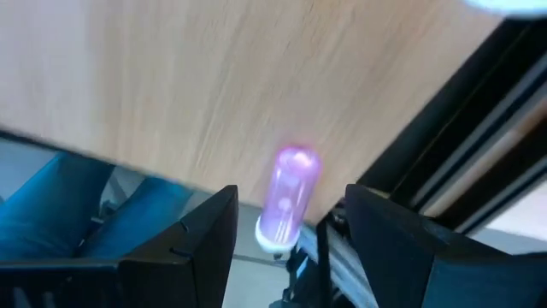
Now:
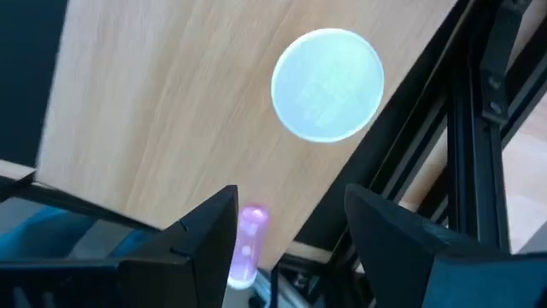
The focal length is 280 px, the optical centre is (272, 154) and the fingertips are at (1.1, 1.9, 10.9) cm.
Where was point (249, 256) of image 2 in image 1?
[290, 210]
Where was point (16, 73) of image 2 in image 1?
out of view
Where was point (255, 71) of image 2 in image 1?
out of view
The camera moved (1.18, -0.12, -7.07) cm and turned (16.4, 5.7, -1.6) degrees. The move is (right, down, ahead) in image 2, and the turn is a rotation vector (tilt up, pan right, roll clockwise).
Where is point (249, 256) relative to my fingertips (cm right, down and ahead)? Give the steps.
Same point in image 1: (290, 210)
Lens distortion: small
Without the rotation = (290, 210) rotated by (-16.4, -5.7, 1.6) degrees = (259, 301)
Parallax in y = 301 - 256 = 45 px
Pixels from centre = 301 - 154 = 147 px
Depth = (focal length × move down - pixels from centre × move ahead) / parallax = (280 × (-0.12) - 147 × (-7.07)) / 45 = (-33.6 - (-1039.29)) / 45 = 1005.69 / 45 = 22.3 cm
Right of the camera = (x - centre x) × depth / focal length = (249 - 272) × 22.3 / 280 = -1.8 cm
Down from the camera = (y - centre y) × depth / focal length = (256 - 154) × 22.3 / 280 = 8.1 cm
Offset = (right, down, depth) - fingertips = (-1.8, 8.1, 22.3) - (1.1, 1.9, 10.9) = (-2.9, 6.2, 11.4) cm
If I closed now, would that point be between the fingertips? no
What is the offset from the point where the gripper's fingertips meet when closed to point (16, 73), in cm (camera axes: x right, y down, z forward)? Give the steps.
Same point in image 1: out of view, so can't triangulate
Estimated depth ≈ 22.0 cm
Right of the camera ≈ -20.4 cm
Down from the camera ≈ -6.4 cm
Offset = (right, down, depth) - fingertips = (-20.4, -6.4, 22.0) - (1.1, 1.9, 10.9) = (-21.5, -8.3, 11.1) cm
If I closed now, would that point be between the fingertips? no
